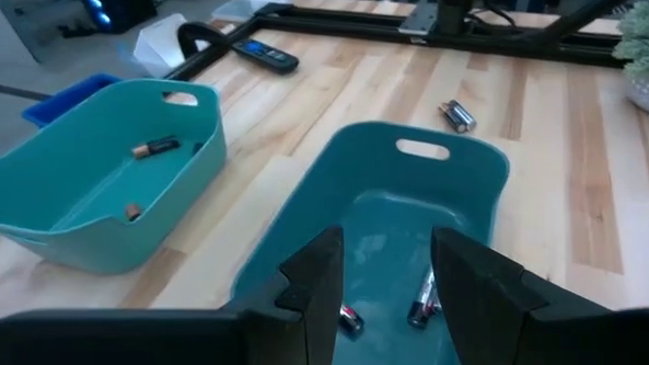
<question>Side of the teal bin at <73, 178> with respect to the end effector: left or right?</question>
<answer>Left</answer>
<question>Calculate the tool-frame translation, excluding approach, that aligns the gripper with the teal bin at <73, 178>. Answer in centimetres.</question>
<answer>Left 30.0 cm, then down 6.3 cm</answer>
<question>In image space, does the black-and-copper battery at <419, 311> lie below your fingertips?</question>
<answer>Yep</answer>
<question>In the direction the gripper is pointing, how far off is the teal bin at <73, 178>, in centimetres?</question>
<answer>Approx. 24.4 cm</answer>
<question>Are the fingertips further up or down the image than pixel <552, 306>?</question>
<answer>Up</answer>
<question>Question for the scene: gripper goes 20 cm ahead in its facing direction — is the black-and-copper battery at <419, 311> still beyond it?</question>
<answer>Nope</answer>
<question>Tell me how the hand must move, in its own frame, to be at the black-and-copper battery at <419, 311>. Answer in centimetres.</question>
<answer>Right 3.8 cm, then down 12.1 cm, then forward 11.5 cm</answer>
